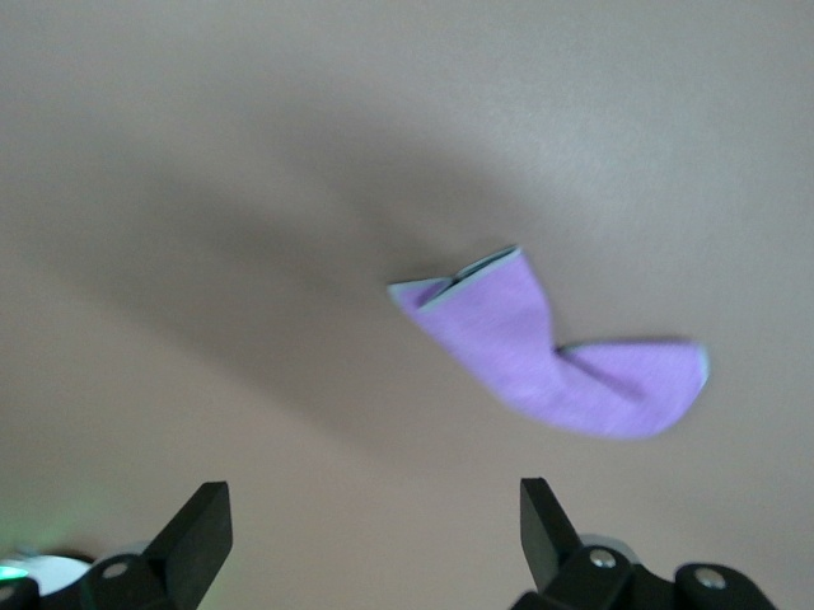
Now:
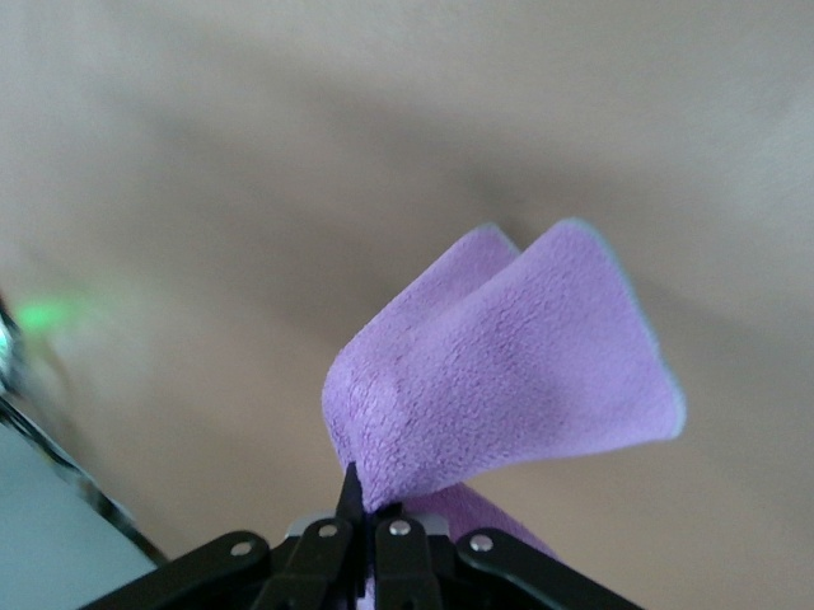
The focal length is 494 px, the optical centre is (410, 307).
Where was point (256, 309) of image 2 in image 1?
out of view
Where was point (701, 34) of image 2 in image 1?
out of view
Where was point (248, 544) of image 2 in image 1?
on the gripper
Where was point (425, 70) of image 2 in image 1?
out of view
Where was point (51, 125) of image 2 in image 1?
out of view
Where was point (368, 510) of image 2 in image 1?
on the gripper
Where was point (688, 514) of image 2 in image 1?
[204, 334]
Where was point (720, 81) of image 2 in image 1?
out of view
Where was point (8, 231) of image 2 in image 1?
out of view
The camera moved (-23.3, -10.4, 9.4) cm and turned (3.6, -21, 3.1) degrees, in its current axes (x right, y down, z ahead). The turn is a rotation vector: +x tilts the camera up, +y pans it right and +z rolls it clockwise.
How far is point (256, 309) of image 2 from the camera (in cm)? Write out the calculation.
Same point in image 1: out of view, so can't triangulate
Estimated depth ≈ 54.8 cm
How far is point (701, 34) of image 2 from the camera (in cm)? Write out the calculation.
Same point in image 1: out of view, so can't triangulate
Estimated depth ≈ 30.4 cm
